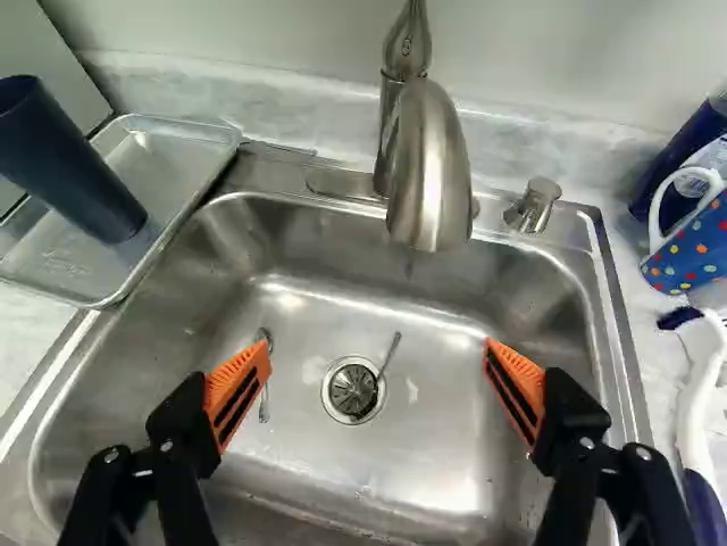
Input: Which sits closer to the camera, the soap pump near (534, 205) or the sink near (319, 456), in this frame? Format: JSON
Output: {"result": "soap pump"}
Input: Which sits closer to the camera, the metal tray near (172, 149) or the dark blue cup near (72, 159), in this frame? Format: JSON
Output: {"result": "dark blue cup"}
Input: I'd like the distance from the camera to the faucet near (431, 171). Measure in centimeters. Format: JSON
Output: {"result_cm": 14.9}
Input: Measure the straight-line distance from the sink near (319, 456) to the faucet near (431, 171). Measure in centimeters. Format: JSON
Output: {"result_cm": 45.0}
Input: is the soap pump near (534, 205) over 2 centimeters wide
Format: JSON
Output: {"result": true}
